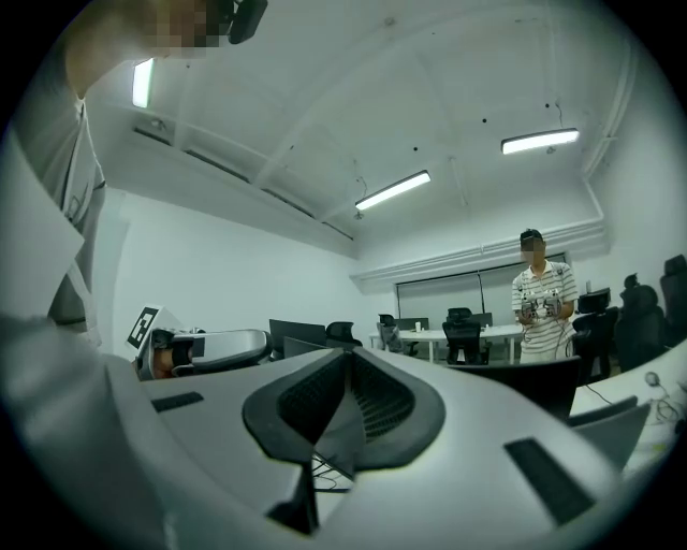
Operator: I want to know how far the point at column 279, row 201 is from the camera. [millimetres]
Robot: 2893 mm.
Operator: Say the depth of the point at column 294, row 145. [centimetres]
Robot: 195.7 cm.
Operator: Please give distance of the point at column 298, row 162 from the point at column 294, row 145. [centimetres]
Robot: 33.6 cm.
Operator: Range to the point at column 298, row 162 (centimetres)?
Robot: 228.3 cm.
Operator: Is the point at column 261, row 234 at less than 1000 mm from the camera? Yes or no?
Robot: No.
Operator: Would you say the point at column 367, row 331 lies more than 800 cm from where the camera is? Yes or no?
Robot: No.
